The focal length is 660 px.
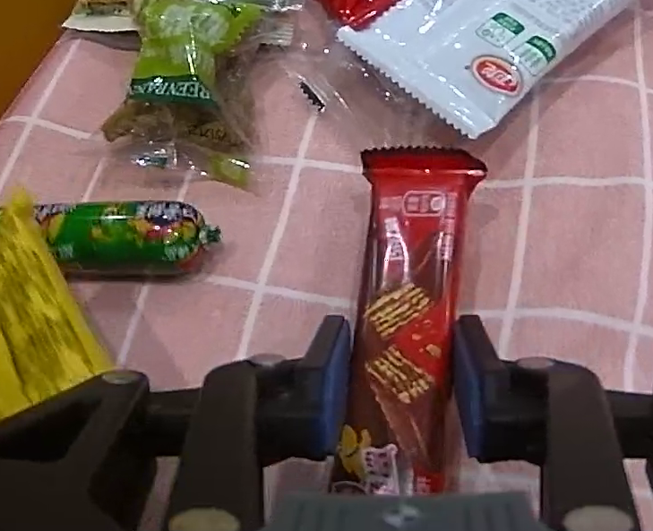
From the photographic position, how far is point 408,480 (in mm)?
129

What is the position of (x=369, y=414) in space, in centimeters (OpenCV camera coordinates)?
(0.8, 3.0, 13.4)

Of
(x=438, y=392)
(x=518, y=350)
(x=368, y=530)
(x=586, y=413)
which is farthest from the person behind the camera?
(x=518, y=350)

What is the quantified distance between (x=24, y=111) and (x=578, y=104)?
0.698 ft

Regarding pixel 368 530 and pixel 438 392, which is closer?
pixel 368 530

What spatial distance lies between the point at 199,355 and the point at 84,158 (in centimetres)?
9.2

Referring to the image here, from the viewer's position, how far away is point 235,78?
0.722 ft

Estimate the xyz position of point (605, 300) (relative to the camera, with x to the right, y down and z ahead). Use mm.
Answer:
(78, 11, 179)

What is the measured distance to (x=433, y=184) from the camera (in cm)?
15.3

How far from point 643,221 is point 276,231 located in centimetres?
11.3

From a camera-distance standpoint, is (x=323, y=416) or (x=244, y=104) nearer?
(x=323, y=416)

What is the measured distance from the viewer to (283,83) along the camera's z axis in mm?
236

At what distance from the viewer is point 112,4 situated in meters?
0.250

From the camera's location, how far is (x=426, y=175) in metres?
0.154

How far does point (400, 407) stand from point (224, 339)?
0.079m

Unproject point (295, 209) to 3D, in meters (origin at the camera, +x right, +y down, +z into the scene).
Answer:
(-0.010, -0.017, 0.213)

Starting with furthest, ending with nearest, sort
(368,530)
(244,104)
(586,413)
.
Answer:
(244,104) > (586,413) > (368,530)

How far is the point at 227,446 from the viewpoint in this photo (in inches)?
3.01

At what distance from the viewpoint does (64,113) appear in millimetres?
246

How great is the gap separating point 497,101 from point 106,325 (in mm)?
139

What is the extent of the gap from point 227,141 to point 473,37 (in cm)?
8.6

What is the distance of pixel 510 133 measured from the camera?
0.684 feet

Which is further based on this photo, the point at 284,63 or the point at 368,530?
the point at 284,63
